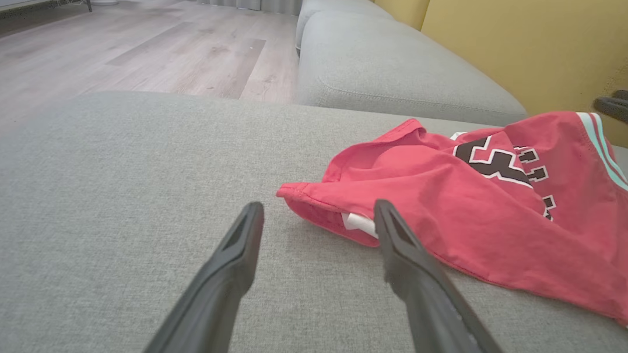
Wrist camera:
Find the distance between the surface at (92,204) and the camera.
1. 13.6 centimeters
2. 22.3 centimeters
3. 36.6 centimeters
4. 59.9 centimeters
2

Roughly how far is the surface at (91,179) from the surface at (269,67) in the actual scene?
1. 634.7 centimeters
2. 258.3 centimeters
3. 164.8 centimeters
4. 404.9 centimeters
3

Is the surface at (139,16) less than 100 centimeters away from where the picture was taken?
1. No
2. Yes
1

